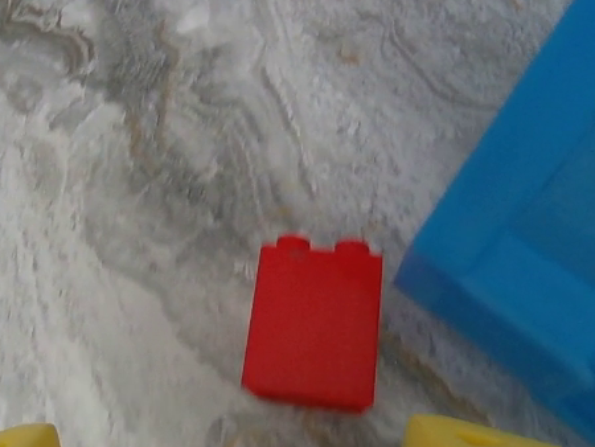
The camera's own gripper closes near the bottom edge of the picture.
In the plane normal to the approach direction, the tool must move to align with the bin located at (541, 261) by 6.1 centimetres right and 2.6 centimetres up.
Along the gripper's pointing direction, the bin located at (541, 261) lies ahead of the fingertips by 2.1 centimetres.
